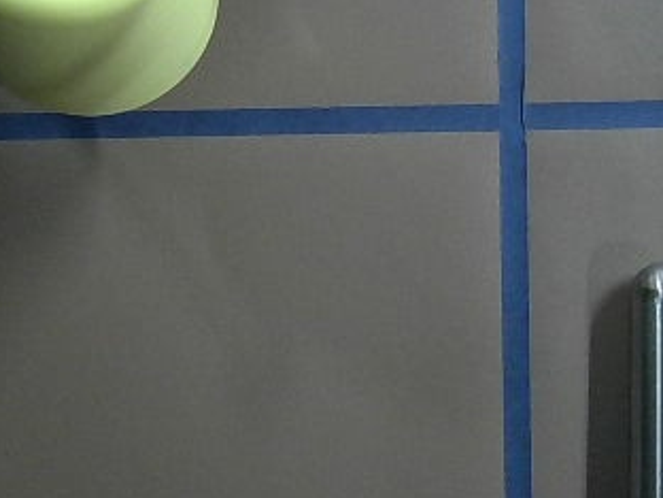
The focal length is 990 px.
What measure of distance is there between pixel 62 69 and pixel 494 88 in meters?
0.169

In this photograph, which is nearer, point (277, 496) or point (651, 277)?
point (651, 277)

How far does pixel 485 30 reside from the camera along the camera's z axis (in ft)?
1.156

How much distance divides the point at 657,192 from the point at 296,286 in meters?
0.135

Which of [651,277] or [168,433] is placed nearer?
[651,277]

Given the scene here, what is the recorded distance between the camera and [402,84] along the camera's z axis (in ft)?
1.167

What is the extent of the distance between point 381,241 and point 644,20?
0.124 m

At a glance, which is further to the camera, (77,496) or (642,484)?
(77,496)

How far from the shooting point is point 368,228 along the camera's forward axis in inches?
14.14

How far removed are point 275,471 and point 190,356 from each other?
52 mm

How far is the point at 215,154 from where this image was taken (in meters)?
0.362

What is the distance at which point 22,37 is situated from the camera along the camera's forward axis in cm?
22.1

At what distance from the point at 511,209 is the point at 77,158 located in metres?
0.160

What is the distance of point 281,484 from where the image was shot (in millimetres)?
366

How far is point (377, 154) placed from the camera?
35.7cm

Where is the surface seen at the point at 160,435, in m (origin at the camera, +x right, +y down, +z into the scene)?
(-0.063, 0.068, 0.368)

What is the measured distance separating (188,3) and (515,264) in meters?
0.167

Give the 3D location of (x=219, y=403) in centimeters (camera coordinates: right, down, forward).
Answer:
(-4.1, 5.6, 36.6)

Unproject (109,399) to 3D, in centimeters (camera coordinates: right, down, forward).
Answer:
(-8.1, 5.5, 36.9)

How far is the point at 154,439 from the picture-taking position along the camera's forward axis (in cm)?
36.9

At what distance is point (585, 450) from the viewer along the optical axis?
0.357 meters
